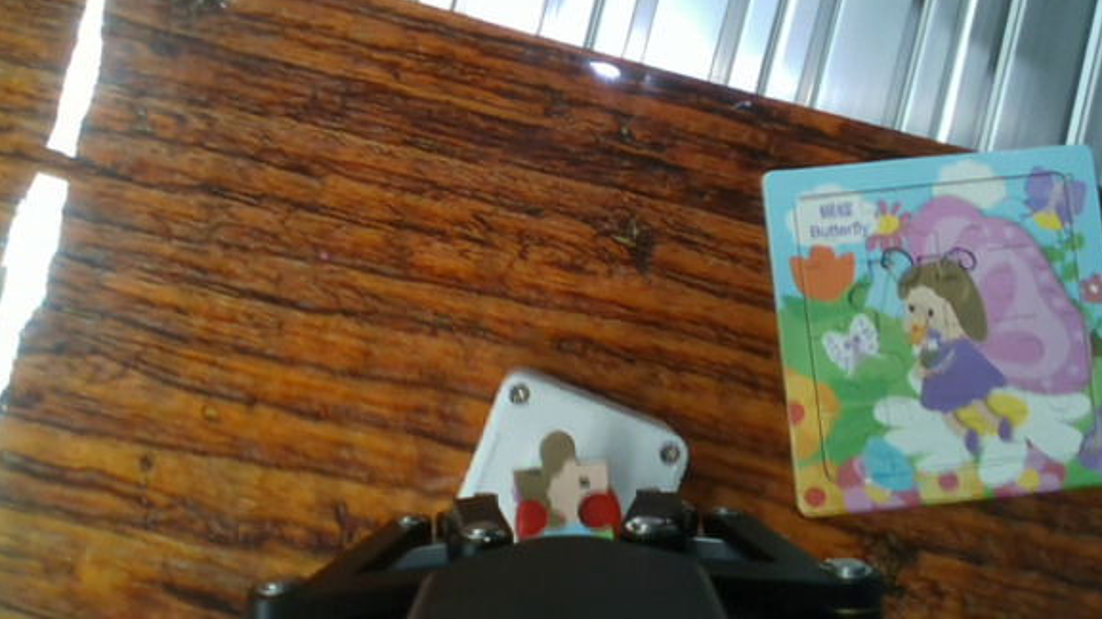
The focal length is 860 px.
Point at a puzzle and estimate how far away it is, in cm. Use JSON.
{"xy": [938, 253], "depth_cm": 37.9}
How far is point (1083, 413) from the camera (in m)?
0.380
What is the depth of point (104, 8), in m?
0.371
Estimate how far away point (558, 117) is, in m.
0.379
